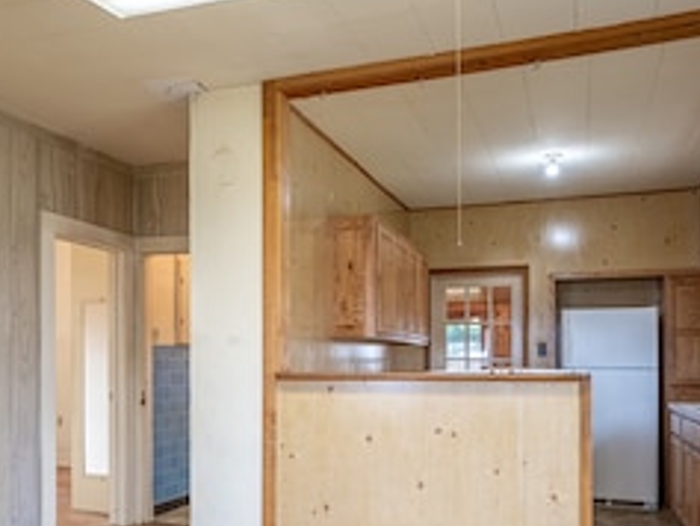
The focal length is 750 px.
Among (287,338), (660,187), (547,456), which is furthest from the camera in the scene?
(660,187)

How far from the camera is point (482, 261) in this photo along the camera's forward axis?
7.24m

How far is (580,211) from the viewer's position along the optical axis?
708 cm

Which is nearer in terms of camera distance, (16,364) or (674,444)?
(16,364)

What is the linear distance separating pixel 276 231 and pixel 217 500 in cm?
147

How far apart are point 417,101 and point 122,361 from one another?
2.83 m

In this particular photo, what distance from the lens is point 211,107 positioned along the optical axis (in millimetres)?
4185

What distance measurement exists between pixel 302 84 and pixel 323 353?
1706 mm

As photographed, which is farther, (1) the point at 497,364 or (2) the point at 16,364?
(1) the point at 497,364

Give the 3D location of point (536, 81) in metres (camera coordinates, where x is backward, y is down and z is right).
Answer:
(-4.36, -0.92, 0.95)

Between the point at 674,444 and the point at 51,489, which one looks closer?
the point at 51,489

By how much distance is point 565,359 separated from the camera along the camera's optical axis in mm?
6893

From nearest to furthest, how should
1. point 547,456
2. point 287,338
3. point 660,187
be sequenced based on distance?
point 547,456 < point 287,338 < point 660,187

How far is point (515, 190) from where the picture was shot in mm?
6863

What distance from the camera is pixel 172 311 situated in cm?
655

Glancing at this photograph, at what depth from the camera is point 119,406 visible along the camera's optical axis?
18.2 ft

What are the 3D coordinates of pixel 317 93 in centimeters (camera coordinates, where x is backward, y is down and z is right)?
(-419, -86, -21)

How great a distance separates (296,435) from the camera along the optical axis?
380 cm

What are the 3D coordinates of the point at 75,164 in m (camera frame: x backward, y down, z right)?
(-5.03, -0.64, -1.87)

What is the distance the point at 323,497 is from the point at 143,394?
2.38 m

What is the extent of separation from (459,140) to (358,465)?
255 cm

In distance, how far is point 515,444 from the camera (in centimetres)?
352

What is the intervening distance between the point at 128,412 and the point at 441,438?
292 centimetres
